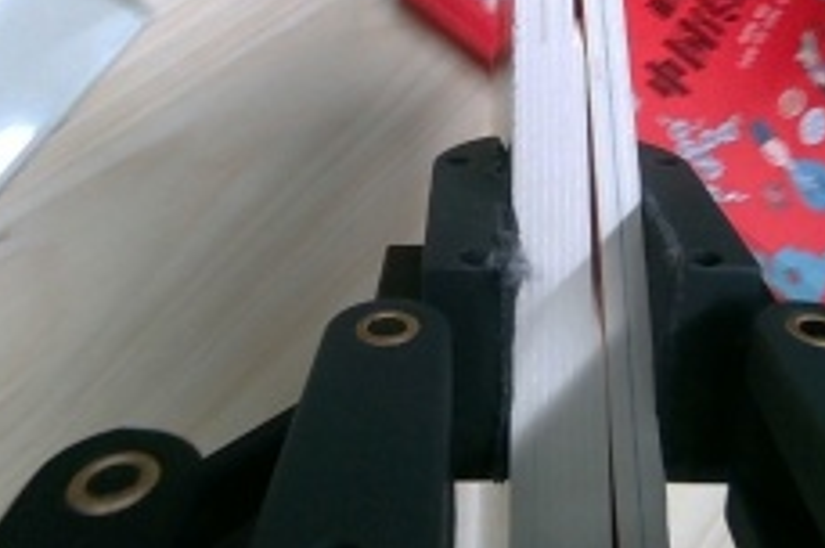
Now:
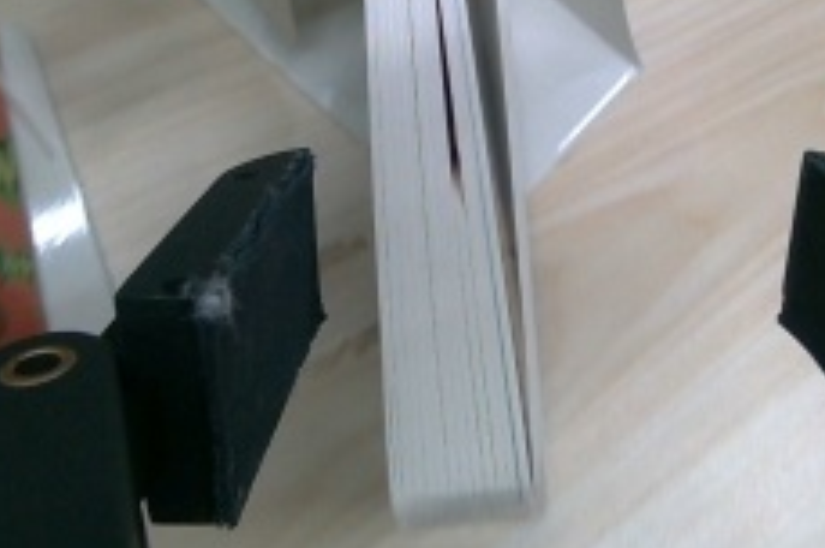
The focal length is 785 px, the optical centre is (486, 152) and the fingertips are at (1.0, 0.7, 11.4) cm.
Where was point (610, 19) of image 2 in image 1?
out of view
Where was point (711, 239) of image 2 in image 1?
[234, 179]
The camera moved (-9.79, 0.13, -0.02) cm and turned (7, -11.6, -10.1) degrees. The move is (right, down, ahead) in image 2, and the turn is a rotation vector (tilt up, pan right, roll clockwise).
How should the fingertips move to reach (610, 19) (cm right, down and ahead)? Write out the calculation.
In image 1: out of view, so can't triangulate
Depth by eye ≈ 25.3 cm
Right of the camera = (x − centre x) × depth / focal length = (610 − 486) × 25.3 / 785 = 4.0 cm
Down from the camera = (y − centre y) × depth / focal length = (19 − 152) × 25.3 / 785 = -4.3 cm
Offset = (right, down, depth) − fingertips = (4.0, -4.3, 25.3) − (1.0, 0.7, 11.4) = (3.0, -5.0, 13.9) cm
Between the fingers? no
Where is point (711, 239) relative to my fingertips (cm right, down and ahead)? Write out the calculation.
In image 1: (234, 179)
Lens distortion: small
Without the rotation = (234, 179) rotated by (-7, 11.6, 10.1) degrees = (390, 243)
Shift in x = 390 − 711 = -321 px
Pixels from centre = 390 − 486 = -96 px
Depth = (focal length × move right − pixels from centre × move ahead) / shift = (785 × (-9.79) − (-96) × (-0.02)) / (-321) = (-7685.15 − 1.92) / (-321) = -7687.07 / (-321) = 23.9 cm
Right of the camera = (x − centre x) × depth / focal length = (711 − 486) × 23.9 / 785 = 6.9 cm
Down from the camera = (y − centre y) × depth / focal length = (239 − 152) × 23.9 / 785 = 2.6 cm
Offset = (right, down, depth) − fingertips = (6.9, 2.6, 23.9) − (1.0, 0.7, 11.4) = (5.9, 1.9, 12.5) cm
Between the fingers? no
